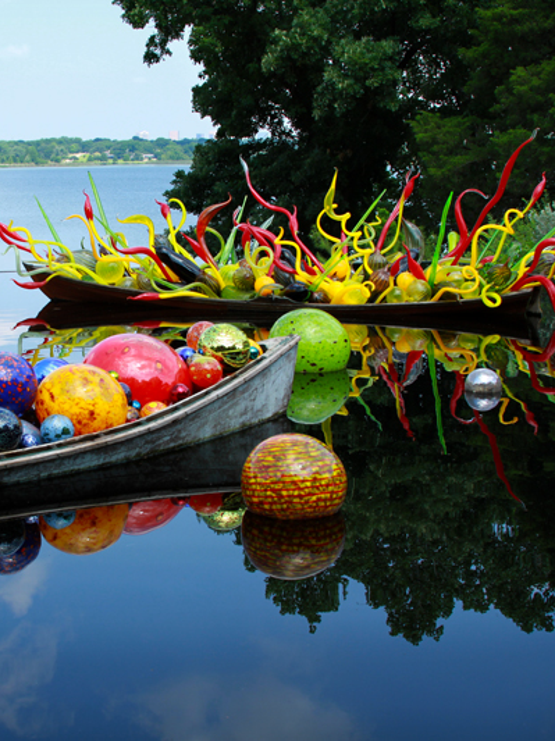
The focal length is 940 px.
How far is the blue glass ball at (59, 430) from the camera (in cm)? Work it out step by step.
Edges: (40, 429), (74, 429)
Actual size ≈ 16.8 cm
Apparent size = 74 - 40 = 34 px
Depth = focal length · actual size / apparent size = 940 · 16.8 / 34 = 464.5 cm
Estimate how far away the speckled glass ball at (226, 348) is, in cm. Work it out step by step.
Edges: (200, 334), (249, 360)
Actual size ≈ 34.2 cm
Apparent size = √((249 - 200)² + (360 - 334)²) = 55 px
Depth = focal length · actual size / apparent size = 940 · 34.2 / 55 = 584.5 cm
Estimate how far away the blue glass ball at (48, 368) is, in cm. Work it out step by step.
Edges: (37, 383), (68, 363)
Actual size ≈ 21.4 cm
Apparent size = √((68 - 37)² + (383 - 363)²) = 37 px
Depth = focal length · actual size / apparent size = 940 · 21.4 / 37 = 543.7 cm
